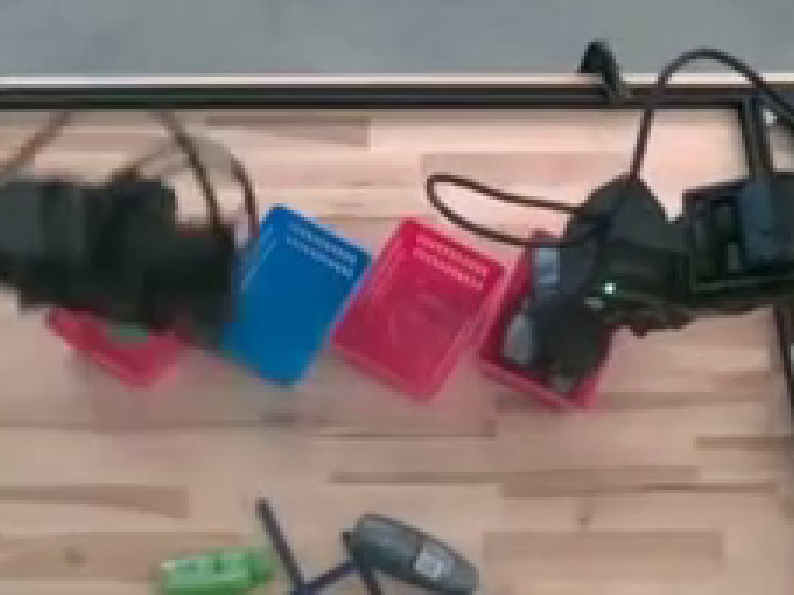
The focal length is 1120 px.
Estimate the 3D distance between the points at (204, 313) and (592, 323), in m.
0.30
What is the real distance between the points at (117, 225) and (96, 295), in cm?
5.3
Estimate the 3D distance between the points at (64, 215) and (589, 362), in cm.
39.4
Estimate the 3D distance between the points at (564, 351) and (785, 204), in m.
0.20
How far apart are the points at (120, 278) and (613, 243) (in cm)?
32.3
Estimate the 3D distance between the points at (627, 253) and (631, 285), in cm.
2.3
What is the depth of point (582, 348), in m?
0.82
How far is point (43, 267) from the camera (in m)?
0.72
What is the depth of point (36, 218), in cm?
70.9
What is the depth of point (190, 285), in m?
0.78
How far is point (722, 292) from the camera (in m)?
0.69
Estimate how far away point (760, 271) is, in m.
0.68
